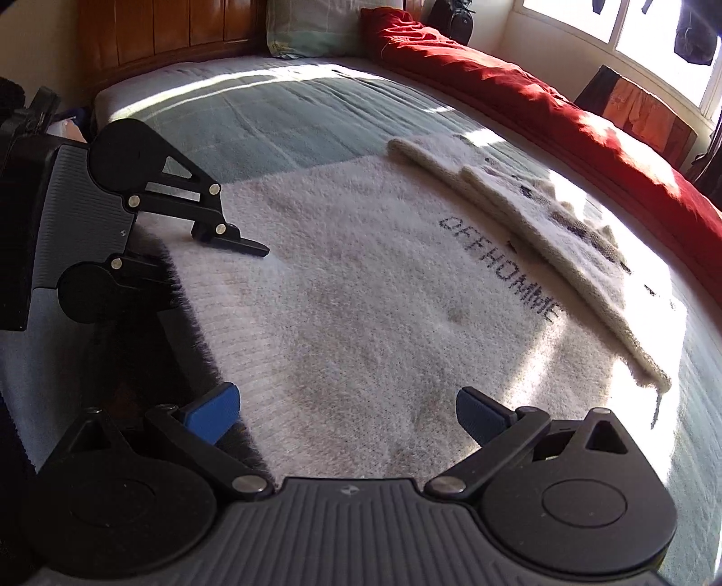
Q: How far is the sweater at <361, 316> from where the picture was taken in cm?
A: 24.5
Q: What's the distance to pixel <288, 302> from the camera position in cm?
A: 24.4
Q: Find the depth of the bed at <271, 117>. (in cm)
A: 47.8
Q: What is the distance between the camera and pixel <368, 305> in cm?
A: 25.2
